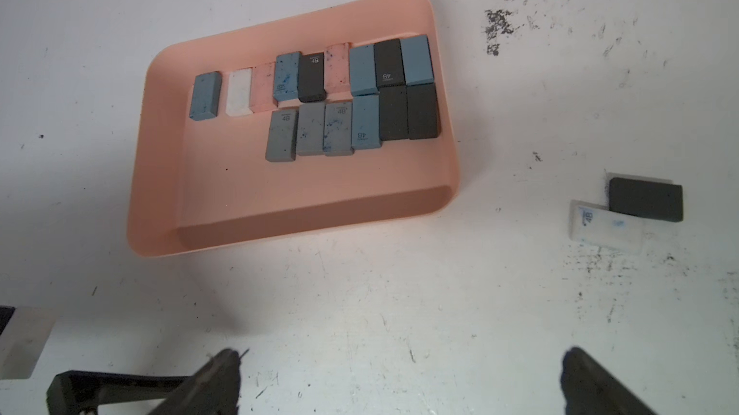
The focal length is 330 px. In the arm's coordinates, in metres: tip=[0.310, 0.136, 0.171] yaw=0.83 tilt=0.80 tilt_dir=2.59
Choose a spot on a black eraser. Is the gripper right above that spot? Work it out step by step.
Black eraser: at (643, 199)
Where the gripper would land: (443, 323)
Error right in the image ≈ 0.148 m
Error up in the image ≈ 0.081 m
Image right, in the arm's axes = (cos(yaw), sin(yaw)) = (cos(0.83), sin(0.83)) = (0.675, 0.738)
Image up, in the arm's axes = (-sin(yaw), cos(yaw)) = (-0.738, 0.675)
Move = error right * image right + error up * image up = 0.148 * (0.675, 0.738) + 0.081 * (-0.738, 0.675) = (0.040, 0.164) m
New position = tip + move = (0.310, 0.136) + (0.040, 0.164) = (0.350, 0.300) m
Length of the move = sqrt(0.040^2 + 0.164^2) = 0.169 m
Lined up (within 0.02 m)? 0.169 >= 0.02, so no
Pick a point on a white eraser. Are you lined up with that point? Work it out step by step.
White eraser: at (608, 229)
Where the gripper would land: (443, 323)
Error right in the image ≈ 0.121 m
Error up in the image ≈ 0.062 m
Image right, in the arm's axes = (cos(yaw), sin(yaw)) = (cos(0.83), sin(0.83)) = (0.675, 0.738)
Image up, in the arm's axes = (-sin(yaw), cos(yaw)) = (-0.738, 0.675)
Move = error right * image right + error up * image up = 0.121 * (0.675, 0.738) + 0.062 * (-0.738, 0.675) = (0.036, 0.131) m
New position = tip + move = (0.310, 0.136) + (0.036, 0.131) = (0.346, 0.267) m
Length of the move = sqrt(0.036^2 + 0.131^2) = 0.136 m
Lined up (within 0.02 m)? 0.136 >= 0.02, so no
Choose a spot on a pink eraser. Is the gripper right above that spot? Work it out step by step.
Pink eraser: at (337, 52)
Where the gripper would land: (443, 323)
Error right in the image ≈ -0.092 m
Error up in the image ≈ 0.225 m
Image right, in the arm's axes = (cos(yaw), sin(yaw)) = (cos(0.83), sin(0.83)) = (0.675, 0.738)
Image up, in the arm's axes = (-sin(yaw), cos(yaw)) = (-0.738, 0.675)
Move = error right * image right + error up * image up = -0.092 * (0.675, 0.738) + 0.225 * (-0.738, 0.675) = (-0.228, 0.084) m
New position = tip + move = (0.310, 0.136) + (-0.228, 0.084) = (0.082, 0.220) m
Length of the move = sqrt((-0.228)^2 + 0.084^2) = 0.243 m
Lined up (within 0.02 m)? 0.243 >= 0.02, so no
